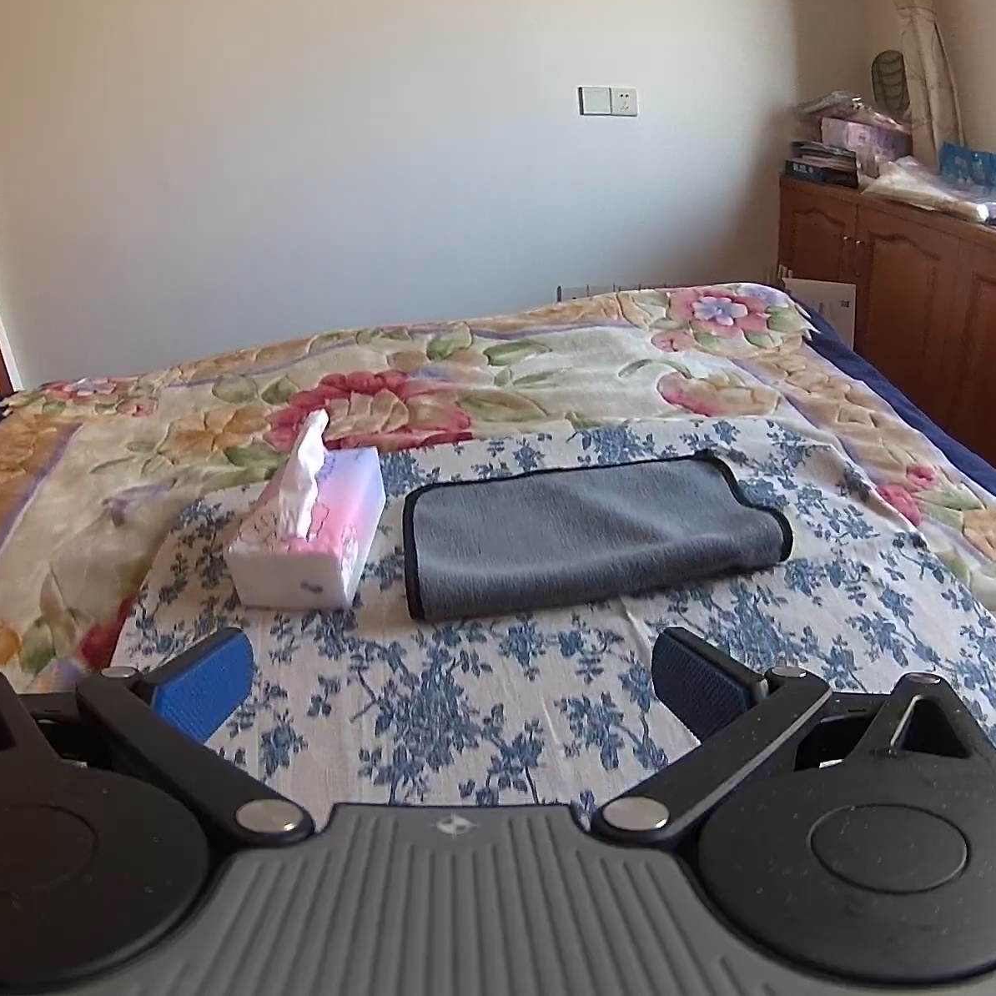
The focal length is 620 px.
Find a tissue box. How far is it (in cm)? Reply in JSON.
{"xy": [314, 534], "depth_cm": 43.1}
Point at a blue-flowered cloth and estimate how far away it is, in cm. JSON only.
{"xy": [476, 696], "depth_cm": 36.3}
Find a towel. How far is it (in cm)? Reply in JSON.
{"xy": [589, 534], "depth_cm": 47.8}
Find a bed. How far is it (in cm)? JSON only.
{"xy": [701, 379], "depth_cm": 78.5}
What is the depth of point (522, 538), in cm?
48.6
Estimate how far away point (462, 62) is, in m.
1.358
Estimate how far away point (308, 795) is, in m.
0.307
